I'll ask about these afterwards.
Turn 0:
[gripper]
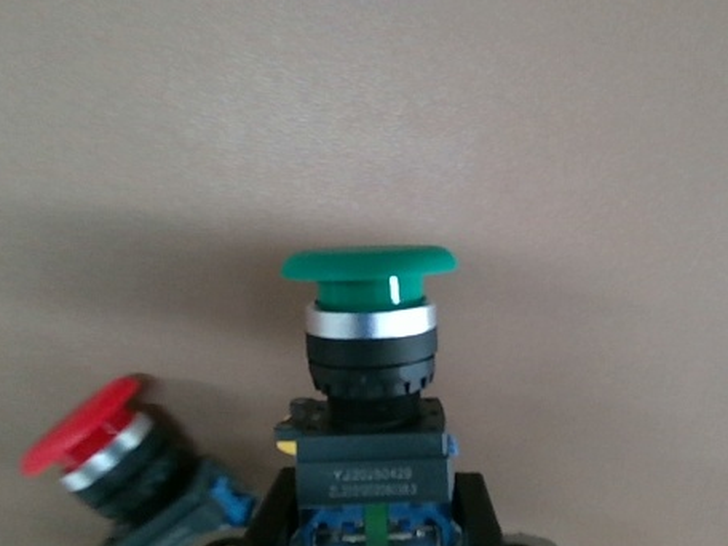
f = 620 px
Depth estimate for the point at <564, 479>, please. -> 22.6 cm
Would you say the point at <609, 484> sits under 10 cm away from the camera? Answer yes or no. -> no
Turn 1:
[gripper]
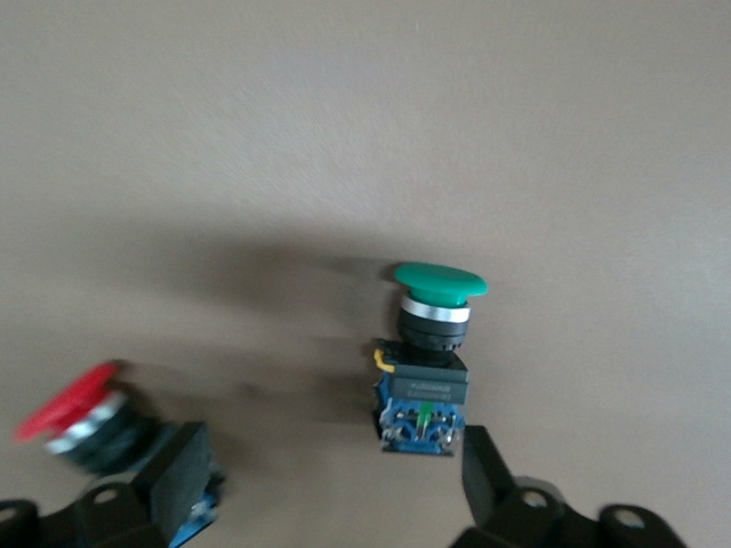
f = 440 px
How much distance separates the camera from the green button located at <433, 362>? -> 18.7 cm
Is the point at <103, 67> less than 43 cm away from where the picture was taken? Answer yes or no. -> yes
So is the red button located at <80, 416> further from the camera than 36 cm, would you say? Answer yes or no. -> no
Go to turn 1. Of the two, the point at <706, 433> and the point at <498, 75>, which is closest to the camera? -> the point at <498, 75>
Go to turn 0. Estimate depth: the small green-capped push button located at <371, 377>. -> 13.4 cm
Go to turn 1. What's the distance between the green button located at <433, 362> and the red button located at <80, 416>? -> 13.9 cm
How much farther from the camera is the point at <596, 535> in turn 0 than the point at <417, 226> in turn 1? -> 3.0 cm
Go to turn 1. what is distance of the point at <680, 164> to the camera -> 21.1 cm
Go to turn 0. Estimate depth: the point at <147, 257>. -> 21.0 cm
